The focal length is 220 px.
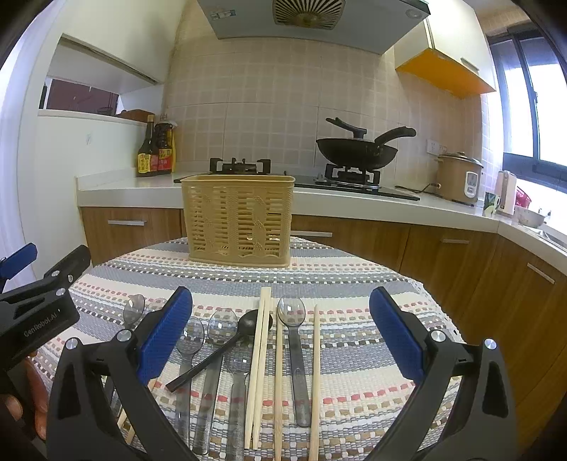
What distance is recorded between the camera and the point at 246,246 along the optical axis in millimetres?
351

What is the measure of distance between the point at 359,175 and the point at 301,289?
55.9 cm

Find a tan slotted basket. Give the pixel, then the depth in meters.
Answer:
[238,223], 0.339 meters

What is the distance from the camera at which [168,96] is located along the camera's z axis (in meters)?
0.877

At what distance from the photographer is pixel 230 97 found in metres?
0.903

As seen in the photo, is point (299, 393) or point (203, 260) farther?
point (203, 260)

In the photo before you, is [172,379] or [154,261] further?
[154,261]

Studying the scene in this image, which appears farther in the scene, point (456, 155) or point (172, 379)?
point (456, 155)

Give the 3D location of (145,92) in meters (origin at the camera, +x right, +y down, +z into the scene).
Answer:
(-0.737, -0.745, 0.824)

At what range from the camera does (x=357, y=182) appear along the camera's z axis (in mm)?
710

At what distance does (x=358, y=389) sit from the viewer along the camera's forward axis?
0.152 m

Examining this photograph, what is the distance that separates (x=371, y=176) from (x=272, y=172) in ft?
1.515

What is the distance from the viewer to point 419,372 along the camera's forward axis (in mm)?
54

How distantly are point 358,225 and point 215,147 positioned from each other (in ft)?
2.621

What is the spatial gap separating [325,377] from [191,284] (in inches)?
8.95

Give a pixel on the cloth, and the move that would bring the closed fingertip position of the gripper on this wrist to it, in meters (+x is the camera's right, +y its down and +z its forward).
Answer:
(354, 284), offset (0.112, 0.047, 0.191)

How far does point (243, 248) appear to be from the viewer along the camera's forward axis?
353 mm

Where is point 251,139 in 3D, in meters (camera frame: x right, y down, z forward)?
(-0.151, -0.438, 0.974)

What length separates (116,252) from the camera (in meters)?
0.517
